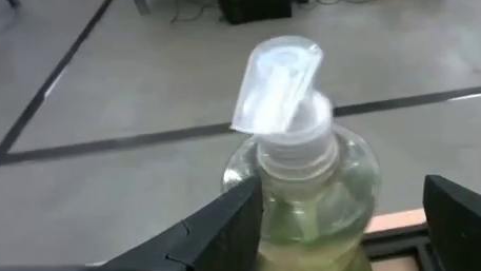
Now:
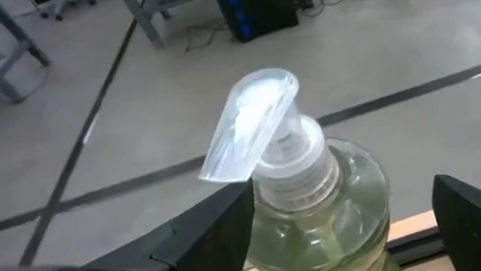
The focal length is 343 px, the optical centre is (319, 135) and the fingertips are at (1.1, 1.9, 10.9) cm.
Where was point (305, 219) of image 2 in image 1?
[294, 191]
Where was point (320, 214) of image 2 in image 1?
[310, 189]
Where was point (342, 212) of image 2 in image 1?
[331, 192]
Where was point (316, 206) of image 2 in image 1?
[308, 180]
